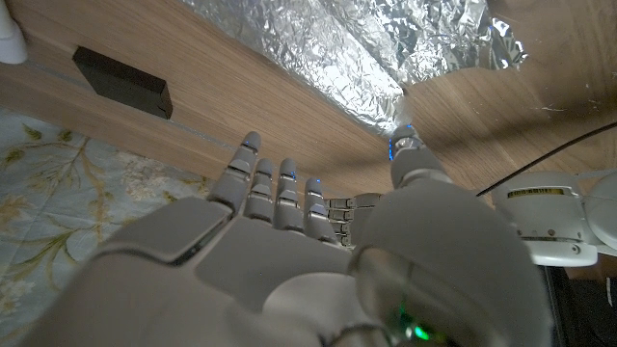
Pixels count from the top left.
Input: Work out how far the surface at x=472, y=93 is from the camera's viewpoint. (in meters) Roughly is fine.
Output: 0.23 m
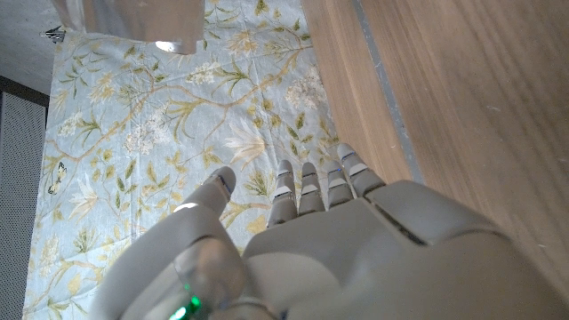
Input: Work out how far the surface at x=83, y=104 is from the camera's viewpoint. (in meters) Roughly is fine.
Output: 0.60 m
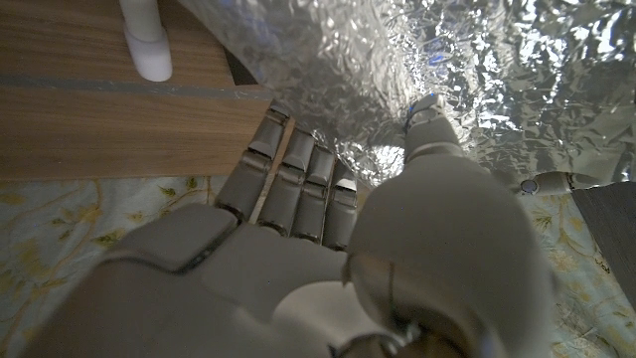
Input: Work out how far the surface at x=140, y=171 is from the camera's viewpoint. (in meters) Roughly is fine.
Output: 0.46 m
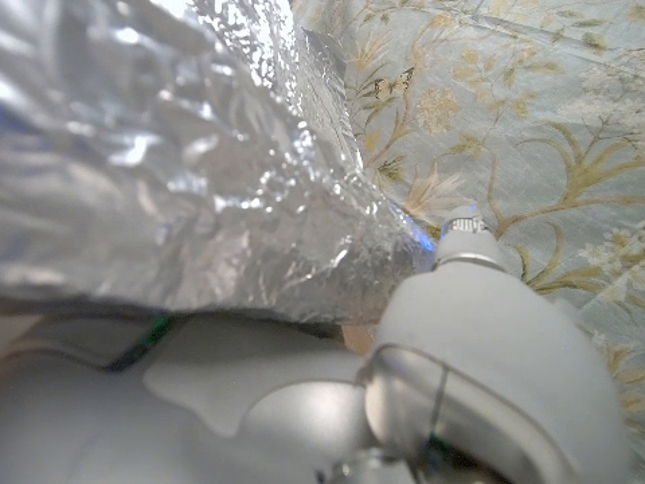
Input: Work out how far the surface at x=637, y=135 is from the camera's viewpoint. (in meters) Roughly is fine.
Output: 0.41 m
